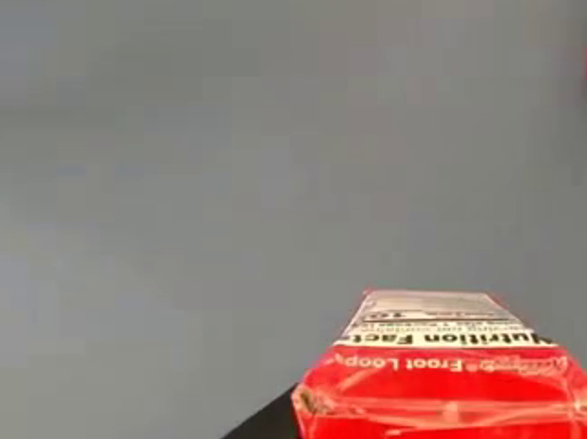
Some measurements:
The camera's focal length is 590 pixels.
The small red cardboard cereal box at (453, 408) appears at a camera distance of 76mm.
